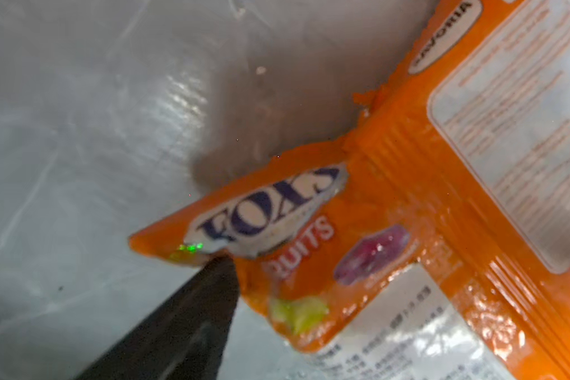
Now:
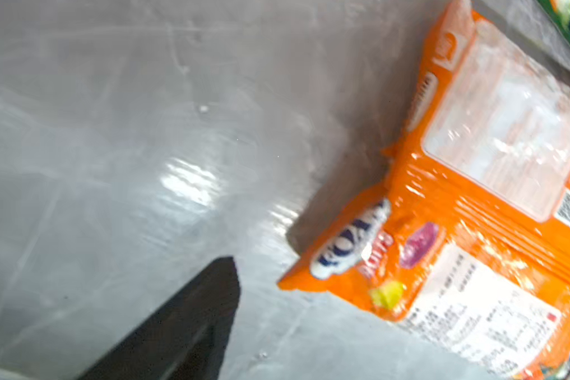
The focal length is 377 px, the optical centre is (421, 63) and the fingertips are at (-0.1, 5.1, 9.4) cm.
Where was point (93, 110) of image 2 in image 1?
[109, 49]
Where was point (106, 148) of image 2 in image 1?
[123, 105]
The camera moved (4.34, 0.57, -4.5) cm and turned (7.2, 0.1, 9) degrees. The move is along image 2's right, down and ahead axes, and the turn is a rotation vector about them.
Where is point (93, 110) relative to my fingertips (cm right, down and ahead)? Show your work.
Match in image 1: (109, 49)
Lens distortion: small, but non-square pixels can throw off triangulation
Depth ~ 14.4 cm
Right of the camera = (x - centre x) * depth / focal length = (93 - 421) * 14.4 / 377 = -12.5 cm
Down from the camera = (y - centre y) * depth / focal length = (110 - 63) * 14.4 / 377 = 1.8 cm
From the fingertips = (right, down, depth) - fingertips = (-12.5, 1.8, 14.4) - (-0.1, 5.1, 9.4) = (-12.4, -3.3, 5.0) cm
Would closing now pinch that exact spot? no
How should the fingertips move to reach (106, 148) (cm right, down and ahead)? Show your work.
Match in image 1: (123, 105)
Lens distortion: small
With the camera's turn undone = (123, 105) rotated by (-7.2, -0.1, -9) degrees = (127, 202)
Parallax in y = 202 - 148 = 54 px
Pixels from centre = 202 - 63 = 139 px
Depth = (focal length * move down - pixels from centre * move ahead) / parallax = (377 * 0.57 - 139 * (-4.5)) / 54 = (214.89 - (-625.5)) / 54 = 840.39 / 54 = 15.6 cm
Right of the camera ~ -13.0 cm
Down from the camera ~ 3.3 cm
From the fingertips = (right, down, depth) - fingertips = (-13.0, 3.3, 15.6) - (-0.1, 5.1, 9.4) = (-12.9, -1.8, 6.2) cm
Would closing now pinch that exact spot? no
